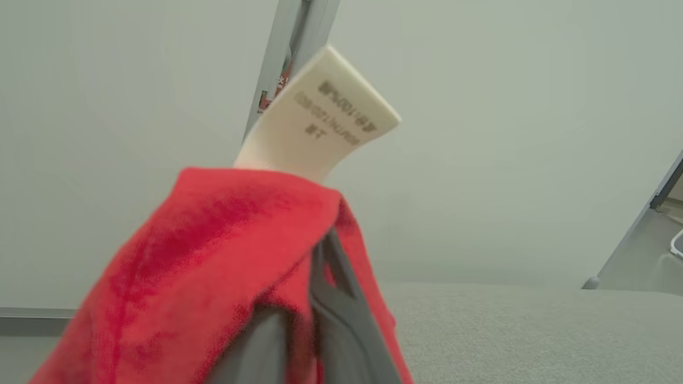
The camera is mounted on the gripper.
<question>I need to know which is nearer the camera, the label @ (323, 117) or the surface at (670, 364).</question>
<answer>The label @ (323, 117)</answer>
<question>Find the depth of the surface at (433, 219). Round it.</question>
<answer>Approximately 92 centimetres</answer>
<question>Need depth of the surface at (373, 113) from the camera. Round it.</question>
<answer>Approximately 10 centimetres</answer>
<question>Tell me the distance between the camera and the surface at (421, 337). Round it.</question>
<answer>Approximately 47 centimetres</answer>
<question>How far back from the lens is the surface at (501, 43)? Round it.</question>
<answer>Approximately 77 centimetres</answer>
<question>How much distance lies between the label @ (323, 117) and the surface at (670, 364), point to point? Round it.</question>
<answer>Approximately 72 centimetres</answer>
